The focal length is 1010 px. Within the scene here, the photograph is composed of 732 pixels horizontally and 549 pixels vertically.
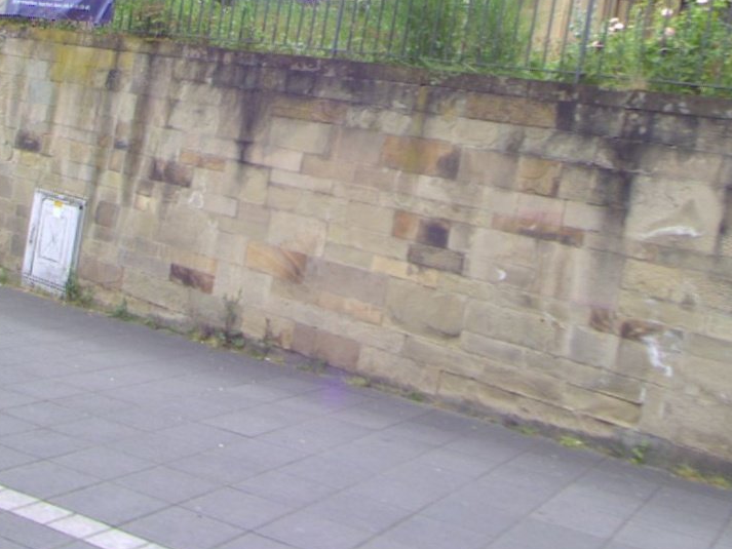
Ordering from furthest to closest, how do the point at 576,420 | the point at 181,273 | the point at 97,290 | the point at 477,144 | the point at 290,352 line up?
1. the point at 97,290
2. the point at 181,273
3. the point at 290,352
4. the point at 477,144
5. the point at 576,420

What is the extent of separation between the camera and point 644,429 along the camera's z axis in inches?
251

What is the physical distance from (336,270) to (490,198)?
1.39 metres

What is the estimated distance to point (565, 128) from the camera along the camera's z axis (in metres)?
6.65

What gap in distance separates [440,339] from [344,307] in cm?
85

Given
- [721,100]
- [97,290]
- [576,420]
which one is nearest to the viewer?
[721,100]

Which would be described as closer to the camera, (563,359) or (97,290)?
(563,359)

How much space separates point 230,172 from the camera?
8.33 meters

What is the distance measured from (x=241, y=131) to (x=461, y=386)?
2778mm

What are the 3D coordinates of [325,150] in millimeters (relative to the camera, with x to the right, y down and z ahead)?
(-314, -925, 7776)

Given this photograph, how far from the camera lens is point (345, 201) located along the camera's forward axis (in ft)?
25.1

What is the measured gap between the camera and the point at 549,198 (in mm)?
6720

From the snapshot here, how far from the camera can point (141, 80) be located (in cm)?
901

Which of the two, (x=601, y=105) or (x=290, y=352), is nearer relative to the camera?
(x=601, y=105)

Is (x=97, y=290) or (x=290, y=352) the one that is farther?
(x=97, y=290)

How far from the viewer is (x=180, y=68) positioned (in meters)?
8.70

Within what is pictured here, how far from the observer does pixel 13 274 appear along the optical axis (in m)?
10.0

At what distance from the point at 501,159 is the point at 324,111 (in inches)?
62.4

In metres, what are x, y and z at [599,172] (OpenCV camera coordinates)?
(1.48, -0.63, 6.55)

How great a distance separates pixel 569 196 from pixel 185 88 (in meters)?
3.70

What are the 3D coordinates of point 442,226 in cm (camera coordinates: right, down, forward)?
(53, -33, 718)

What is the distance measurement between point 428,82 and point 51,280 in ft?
14.5

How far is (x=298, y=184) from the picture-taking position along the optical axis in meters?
7.92
